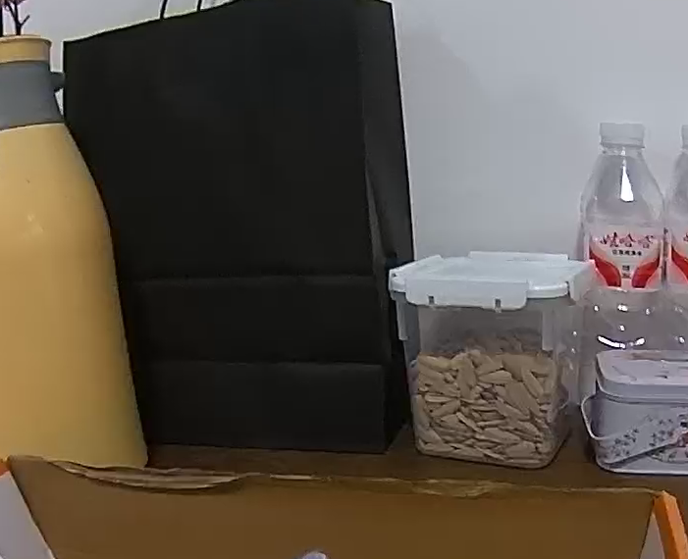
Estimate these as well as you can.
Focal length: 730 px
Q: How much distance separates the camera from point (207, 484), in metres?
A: ~0.315 metres.
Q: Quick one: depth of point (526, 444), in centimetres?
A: ~44.5 centimetres.
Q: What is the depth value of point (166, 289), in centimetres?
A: ~53.4 centimetres.
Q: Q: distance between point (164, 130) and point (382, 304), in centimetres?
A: ~20.5 centimetres.
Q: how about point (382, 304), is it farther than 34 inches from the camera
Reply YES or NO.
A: NO.
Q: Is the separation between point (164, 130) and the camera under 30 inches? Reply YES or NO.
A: YES.
